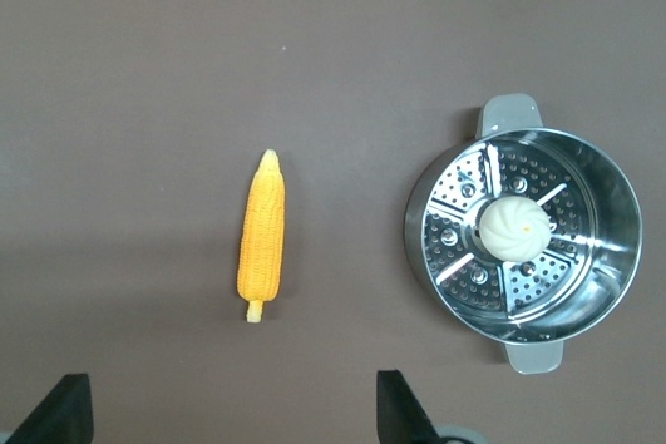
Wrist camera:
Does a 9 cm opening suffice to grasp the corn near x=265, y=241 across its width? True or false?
True
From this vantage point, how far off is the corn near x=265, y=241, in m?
0.569 m
